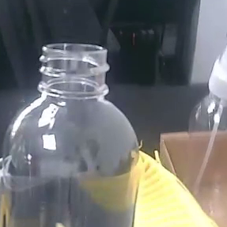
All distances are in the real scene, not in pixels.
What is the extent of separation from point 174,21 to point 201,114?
1.41 m

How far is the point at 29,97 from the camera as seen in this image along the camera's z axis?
18.25 inches

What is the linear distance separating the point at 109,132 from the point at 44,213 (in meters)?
0.03

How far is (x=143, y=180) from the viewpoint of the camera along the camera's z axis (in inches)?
4.48

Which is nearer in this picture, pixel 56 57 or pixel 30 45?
pixel 56 57

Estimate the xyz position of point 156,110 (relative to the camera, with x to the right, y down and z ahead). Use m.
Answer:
(0.052, -0.004, 0.443)

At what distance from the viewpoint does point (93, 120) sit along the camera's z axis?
104mm

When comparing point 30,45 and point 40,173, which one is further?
point 30,45

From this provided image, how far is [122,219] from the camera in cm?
10.6

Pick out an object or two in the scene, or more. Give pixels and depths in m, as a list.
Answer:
- open bottle (71, 126): 0.102 m
- capped bottle (221, 122): 0.252 m

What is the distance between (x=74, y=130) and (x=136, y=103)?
35.8cm

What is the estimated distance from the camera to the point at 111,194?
102mm

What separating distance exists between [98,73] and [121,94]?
14.60 inches

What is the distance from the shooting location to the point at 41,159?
0.10 meters

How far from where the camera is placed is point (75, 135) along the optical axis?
10.1 cm

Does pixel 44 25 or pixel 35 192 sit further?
pixel 44 25

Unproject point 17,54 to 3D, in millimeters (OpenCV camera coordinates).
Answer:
(-165, -103, 605)

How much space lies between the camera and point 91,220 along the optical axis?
10.1cm
